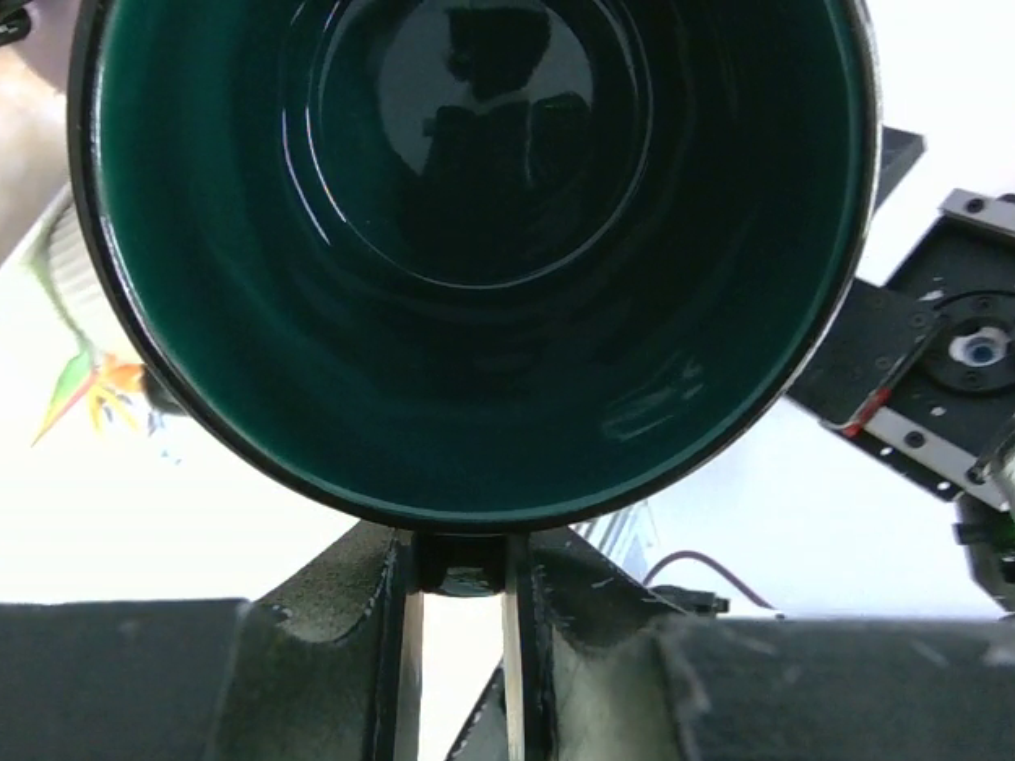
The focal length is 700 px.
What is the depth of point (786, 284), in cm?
9.7
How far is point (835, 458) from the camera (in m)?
0.77
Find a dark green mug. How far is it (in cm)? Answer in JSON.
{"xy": [475, 223], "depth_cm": 15.0}
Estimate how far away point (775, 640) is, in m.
0.03
